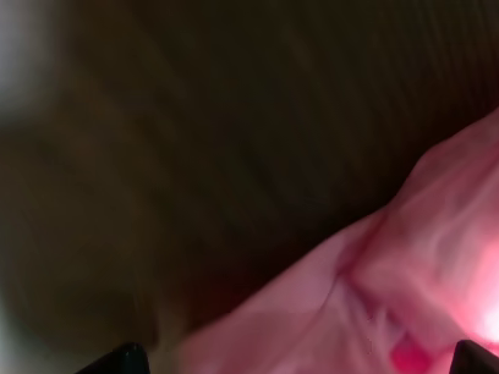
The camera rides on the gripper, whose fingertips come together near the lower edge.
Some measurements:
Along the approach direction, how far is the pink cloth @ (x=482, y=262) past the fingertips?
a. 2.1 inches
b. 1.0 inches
b
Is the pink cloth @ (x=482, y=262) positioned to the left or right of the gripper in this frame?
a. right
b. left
a
